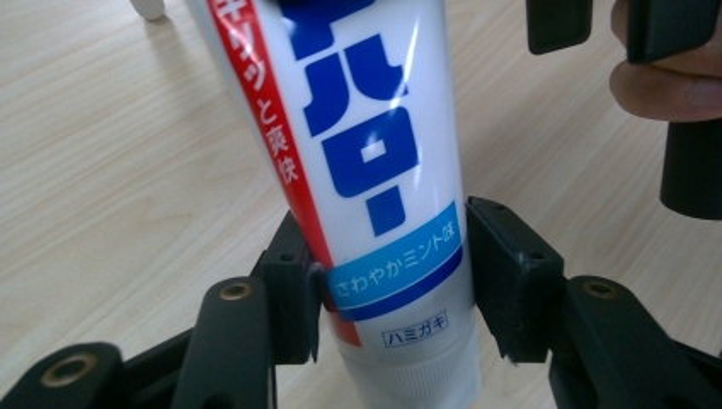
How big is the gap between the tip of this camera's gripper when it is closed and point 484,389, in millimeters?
112

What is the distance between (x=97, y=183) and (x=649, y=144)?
0.339m

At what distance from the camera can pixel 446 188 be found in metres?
0.073

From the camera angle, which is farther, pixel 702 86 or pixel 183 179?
pixel 183 179

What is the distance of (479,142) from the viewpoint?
231mm

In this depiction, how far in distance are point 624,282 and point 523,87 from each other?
0.452 feet

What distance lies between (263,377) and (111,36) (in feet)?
0.866

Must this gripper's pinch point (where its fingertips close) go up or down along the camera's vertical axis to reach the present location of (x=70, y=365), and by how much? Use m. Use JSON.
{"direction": "down", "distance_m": 0.017}

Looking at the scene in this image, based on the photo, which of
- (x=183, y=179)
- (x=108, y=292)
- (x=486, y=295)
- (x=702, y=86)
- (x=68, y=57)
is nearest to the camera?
(x=486, y=295)

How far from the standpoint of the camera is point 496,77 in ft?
0.836

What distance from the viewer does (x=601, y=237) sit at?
0.703 ft

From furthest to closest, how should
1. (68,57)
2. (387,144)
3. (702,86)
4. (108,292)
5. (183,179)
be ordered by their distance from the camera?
(68,57) → (183,179) → (108,292) → (702,86) → (387,144)

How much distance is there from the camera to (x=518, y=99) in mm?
249

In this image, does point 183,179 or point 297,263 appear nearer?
point 297,263

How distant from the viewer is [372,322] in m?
0.079

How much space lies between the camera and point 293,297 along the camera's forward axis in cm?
7.3

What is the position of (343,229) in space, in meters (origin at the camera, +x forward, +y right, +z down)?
(0.072, -0.004, 0.005)

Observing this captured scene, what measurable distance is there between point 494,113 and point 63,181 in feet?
0.827

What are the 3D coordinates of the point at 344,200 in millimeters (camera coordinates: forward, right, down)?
(69, -3, -1)

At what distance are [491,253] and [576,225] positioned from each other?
16.5cm

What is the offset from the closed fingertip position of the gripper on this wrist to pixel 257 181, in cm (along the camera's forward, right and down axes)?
(9.0, -6.6, -2.0)

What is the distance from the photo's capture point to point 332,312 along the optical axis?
82 mm

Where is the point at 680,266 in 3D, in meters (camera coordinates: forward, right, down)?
(0.213, 0.185, 0.036)

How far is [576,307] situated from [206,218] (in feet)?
0.570

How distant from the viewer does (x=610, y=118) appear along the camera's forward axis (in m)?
0.253

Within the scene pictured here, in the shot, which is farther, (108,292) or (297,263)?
(108,292)

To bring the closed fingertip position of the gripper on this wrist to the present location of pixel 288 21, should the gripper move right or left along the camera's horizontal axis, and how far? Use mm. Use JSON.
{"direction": "left", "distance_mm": 20}
